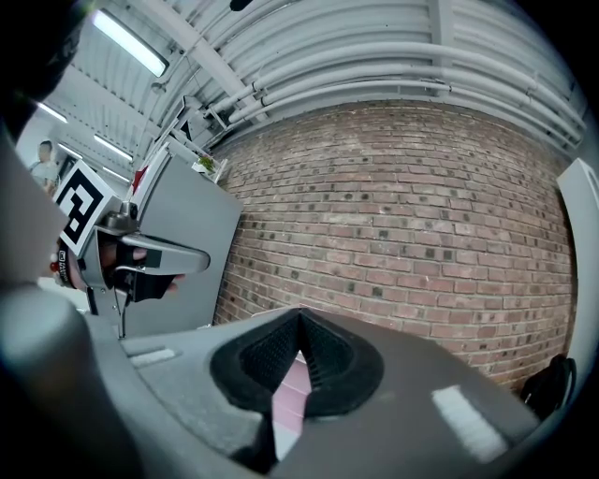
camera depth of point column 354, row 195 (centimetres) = 63.8
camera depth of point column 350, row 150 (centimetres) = 72.1
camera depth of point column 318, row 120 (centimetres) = 92.6
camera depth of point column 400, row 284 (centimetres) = 46.4
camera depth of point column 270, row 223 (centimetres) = 80.6
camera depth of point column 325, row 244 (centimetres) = 63.4
